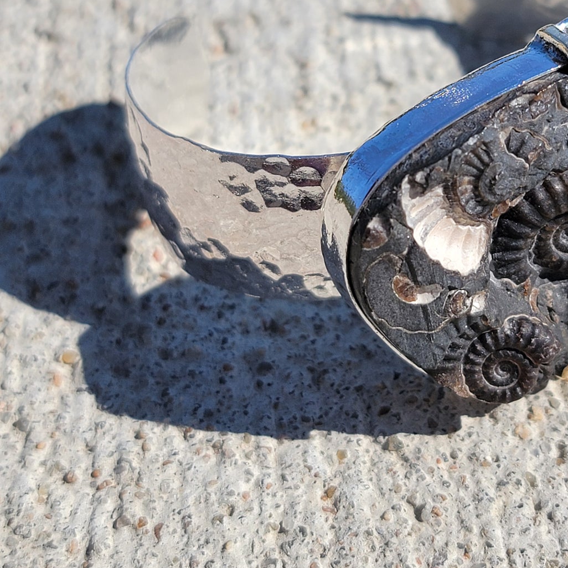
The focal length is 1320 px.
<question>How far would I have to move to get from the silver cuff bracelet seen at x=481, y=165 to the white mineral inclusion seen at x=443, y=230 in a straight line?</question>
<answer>0.8 centimeters.</answer>
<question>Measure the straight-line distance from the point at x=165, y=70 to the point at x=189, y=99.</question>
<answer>0.9 centimeters.</answer>
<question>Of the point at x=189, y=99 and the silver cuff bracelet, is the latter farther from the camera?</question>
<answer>No.</answer>
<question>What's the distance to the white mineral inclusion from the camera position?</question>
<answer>14.0 centimeters.</answer>
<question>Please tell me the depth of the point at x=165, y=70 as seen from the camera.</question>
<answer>20.0 centimeters.</answer>
